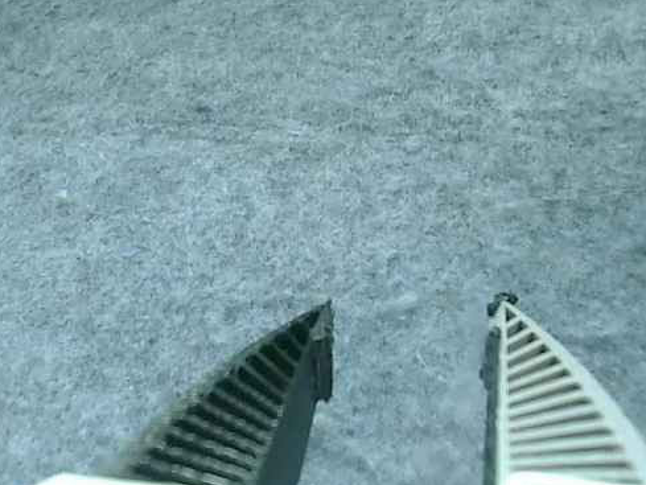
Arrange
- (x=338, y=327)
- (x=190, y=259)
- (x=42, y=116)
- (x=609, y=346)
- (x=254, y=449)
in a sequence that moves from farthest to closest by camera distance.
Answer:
1. (x=42, y=116)
2. (x=190, y=259)
3. (x=338, y=327)
4. (x=609, y=346)
5. (x=254, y=449)

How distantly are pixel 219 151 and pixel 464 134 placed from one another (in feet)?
0.279

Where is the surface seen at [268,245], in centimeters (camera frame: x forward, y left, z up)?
(19.2, 1.7, -0.1)

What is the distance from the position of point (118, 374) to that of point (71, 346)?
20 mm

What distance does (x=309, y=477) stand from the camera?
16.1cm

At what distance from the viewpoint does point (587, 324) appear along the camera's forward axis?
0.514ft

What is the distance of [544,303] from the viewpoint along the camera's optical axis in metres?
0.162

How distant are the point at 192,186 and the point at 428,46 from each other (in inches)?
3.79

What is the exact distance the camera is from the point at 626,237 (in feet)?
0.534

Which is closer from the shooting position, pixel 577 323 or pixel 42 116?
pixel 577 323

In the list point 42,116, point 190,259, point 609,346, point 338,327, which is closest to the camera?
point 609,346

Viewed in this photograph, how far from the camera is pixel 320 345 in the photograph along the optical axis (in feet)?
0.380

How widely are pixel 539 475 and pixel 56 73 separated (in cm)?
24.3

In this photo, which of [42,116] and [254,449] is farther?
[42,116]

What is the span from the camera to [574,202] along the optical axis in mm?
171

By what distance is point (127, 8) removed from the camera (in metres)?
0.255

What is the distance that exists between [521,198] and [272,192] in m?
0.080

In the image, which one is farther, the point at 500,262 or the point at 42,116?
the point at 42,116

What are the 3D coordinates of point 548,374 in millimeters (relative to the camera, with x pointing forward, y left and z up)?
(94, -36, -21)

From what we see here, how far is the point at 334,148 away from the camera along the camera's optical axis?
7.86 inches

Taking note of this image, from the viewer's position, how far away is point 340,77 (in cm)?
21.1

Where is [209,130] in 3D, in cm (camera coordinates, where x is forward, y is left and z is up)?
(21.7, 4.1, 4.1)
